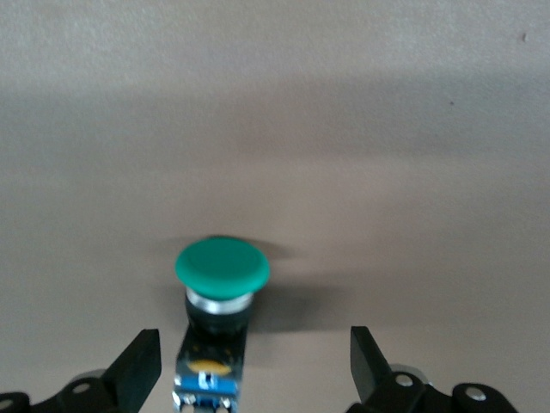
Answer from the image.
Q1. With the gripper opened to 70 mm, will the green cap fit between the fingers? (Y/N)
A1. Y

